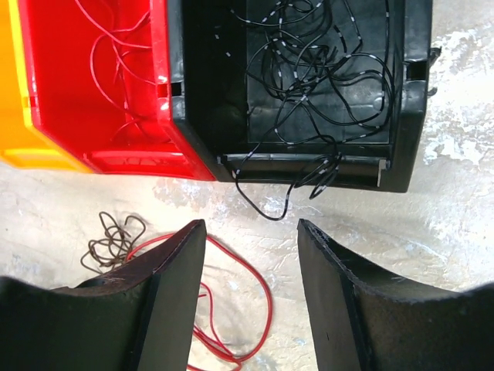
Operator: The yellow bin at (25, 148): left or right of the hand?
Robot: The yellow bin at (25, 148)? left.
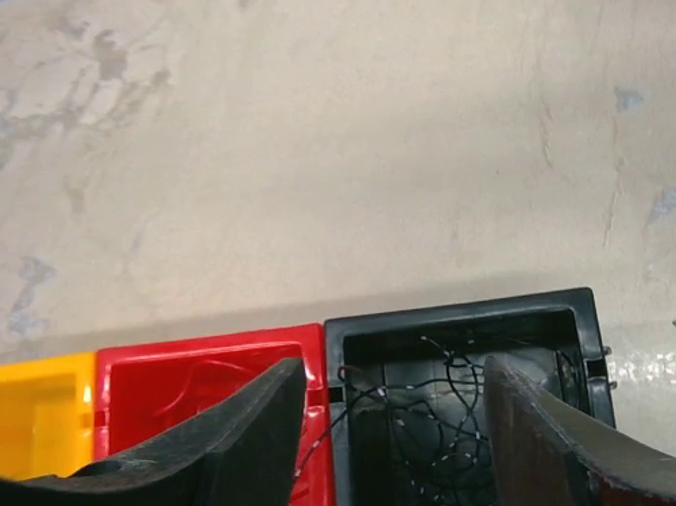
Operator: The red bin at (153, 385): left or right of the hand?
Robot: The red bin at (153, 385)? left.
